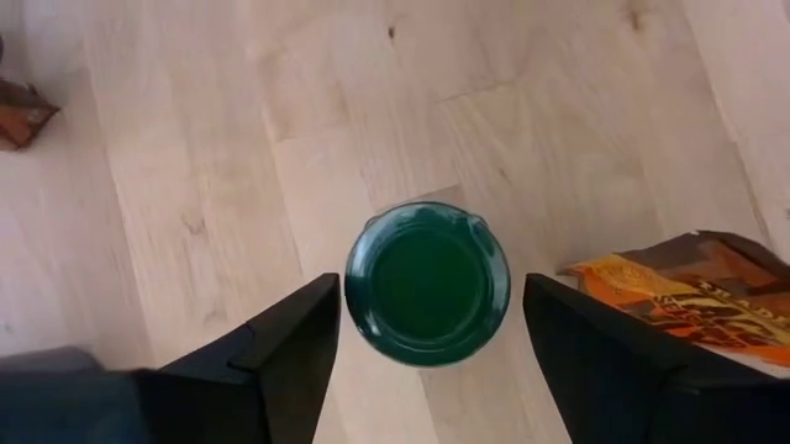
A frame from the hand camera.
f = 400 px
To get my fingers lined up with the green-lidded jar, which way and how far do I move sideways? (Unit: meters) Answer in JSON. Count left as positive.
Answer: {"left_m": 0.003}
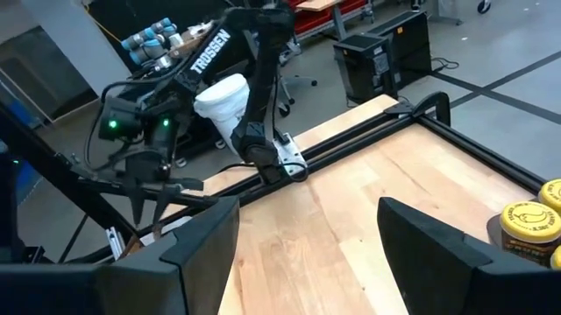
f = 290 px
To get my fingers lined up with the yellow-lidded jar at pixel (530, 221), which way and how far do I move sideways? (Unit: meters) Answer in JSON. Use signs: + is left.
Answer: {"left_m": -0.250}
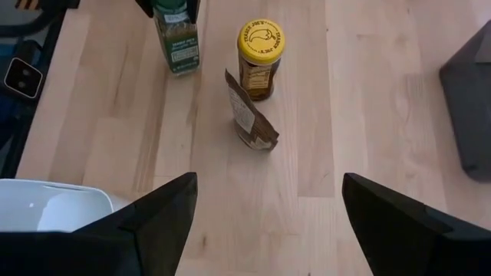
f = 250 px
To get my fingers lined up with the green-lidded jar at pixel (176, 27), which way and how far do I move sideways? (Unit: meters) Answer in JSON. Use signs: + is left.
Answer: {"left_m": 0.088}
